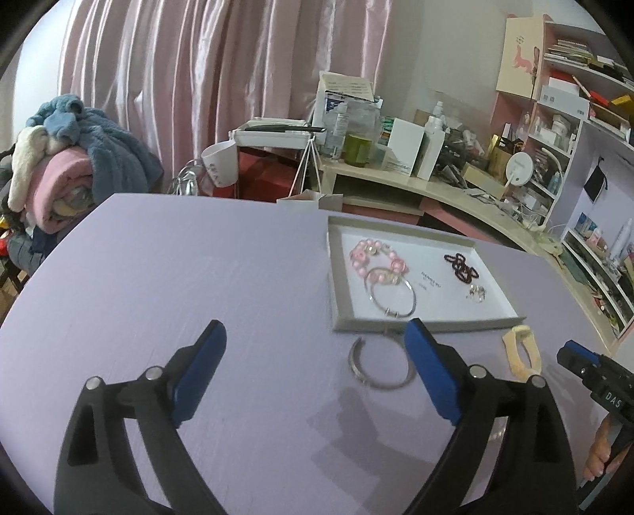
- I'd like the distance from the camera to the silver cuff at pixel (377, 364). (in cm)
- 21.6 centimetres
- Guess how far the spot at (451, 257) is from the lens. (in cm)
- 38.3 centimetres
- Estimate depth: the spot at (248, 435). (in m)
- 0.146 metres
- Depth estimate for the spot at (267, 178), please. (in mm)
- 687 millimetres
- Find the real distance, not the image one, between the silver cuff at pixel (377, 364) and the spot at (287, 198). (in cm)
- 54.5 centimetres
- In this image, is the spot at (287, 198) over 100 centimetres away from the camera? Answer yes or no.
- no
